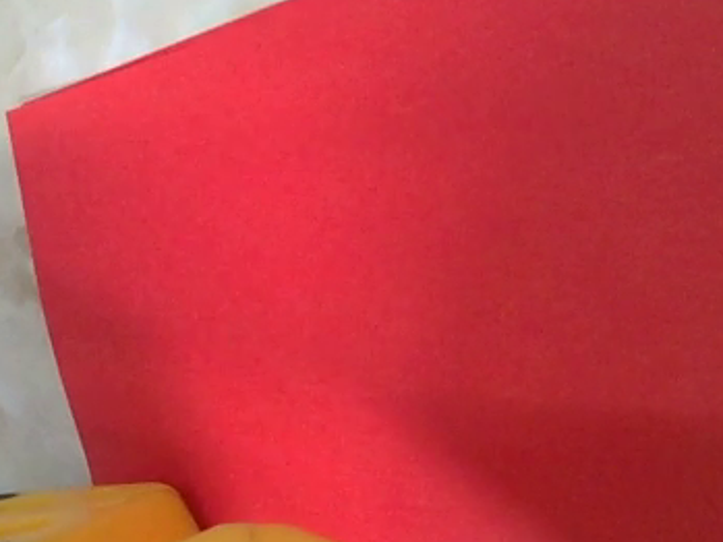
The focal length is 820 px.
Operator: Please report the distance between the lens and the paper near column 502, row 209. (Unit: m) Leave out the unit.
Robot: 0.098
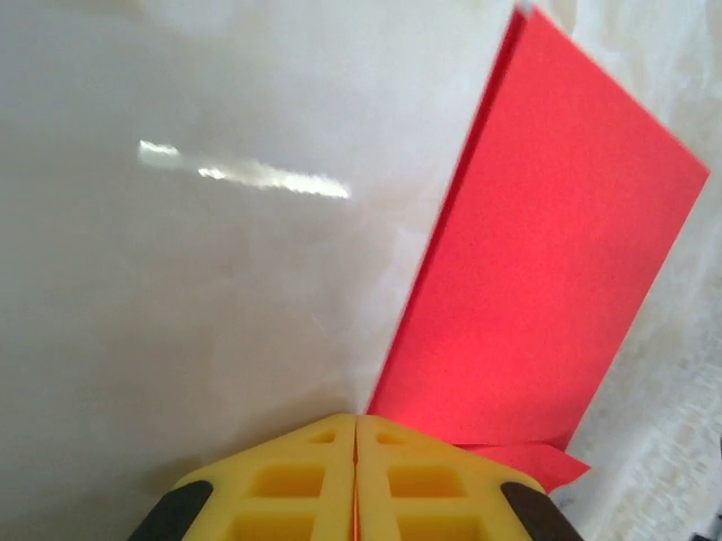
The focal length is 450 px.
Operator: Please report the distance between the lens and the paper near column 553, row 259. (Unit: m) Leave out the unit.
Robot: 0.116
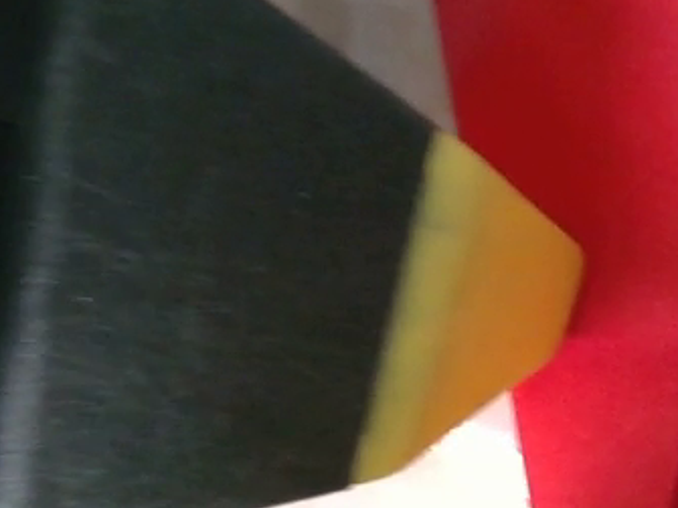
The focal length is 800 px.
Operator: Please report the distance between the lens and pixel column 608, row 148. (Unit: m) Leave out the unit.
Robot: 0.099
